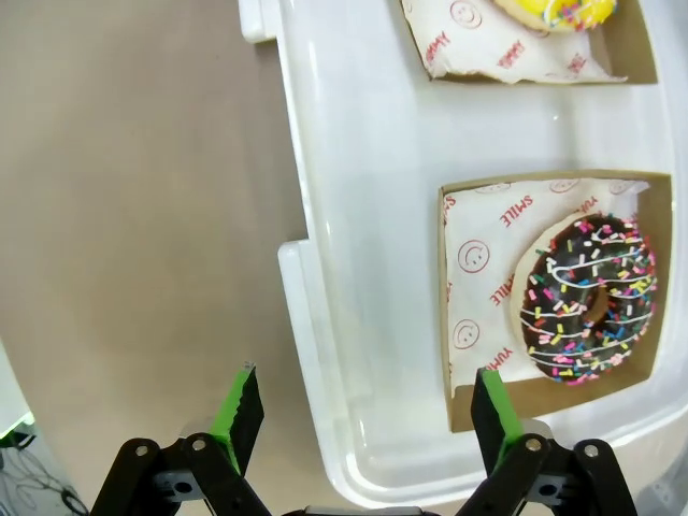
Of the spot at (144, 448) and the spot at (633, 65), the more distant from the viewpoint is the spot at (633, 65).
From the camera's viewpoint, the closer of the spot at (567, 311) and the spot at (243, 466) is the spot at (243, 466).
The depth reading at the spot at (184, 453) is 91 millimetres.
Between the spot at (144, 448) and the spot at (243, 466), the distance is 33 millimetres.
